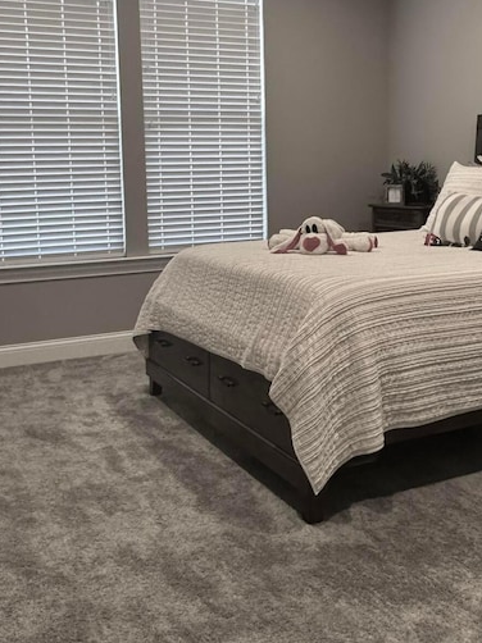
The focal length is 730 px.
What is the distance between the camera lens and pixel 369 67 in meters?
5.25

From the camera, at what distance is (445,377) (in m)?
2.61

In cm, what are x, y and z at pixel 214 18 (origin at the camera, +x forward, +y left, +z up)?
(472, 18, 202)

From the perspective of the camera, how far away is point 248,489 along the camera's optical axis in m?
2.76

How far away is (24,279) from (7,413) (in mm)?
1100

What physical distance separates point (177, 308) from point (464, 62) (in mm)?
2666

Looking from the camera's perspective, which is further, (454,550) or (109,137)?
(109,137)

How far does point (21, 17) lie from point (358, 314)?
3033 mm

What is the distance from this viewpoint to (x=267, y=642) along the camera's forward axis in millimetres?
1895

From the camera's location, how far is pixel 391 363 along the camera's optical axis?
249cm

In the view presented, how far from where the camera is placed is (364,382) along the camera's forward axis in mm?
2419

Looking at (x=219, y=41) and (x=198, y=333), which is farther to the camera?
(x=219, y=41)

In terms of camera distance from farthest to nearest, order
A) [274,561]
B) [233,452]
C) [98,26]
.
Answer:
[98,26] → [233,452] → [274,561]

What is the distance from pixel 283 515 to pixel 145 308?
4.85 ft

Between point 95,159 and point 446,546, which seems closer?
point 446,546

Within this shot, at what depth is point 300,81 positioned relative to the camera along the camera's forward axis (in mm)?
5035

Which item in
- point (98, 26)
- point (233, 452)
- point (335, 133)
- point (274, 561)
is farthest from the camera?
point (335, 133)

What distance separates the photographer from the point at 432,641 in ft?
6.18

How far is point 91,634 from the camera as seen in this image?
194 cm

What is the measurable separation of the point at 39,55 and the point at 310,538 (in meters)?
3.31

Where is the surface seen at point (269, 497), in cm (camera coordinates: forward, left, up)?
(269, -10, -63)

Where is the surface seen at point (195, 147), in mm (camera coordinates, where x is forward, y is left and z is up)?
(4831, 307, 1172)

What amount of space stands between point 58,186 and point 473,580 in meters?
3.36
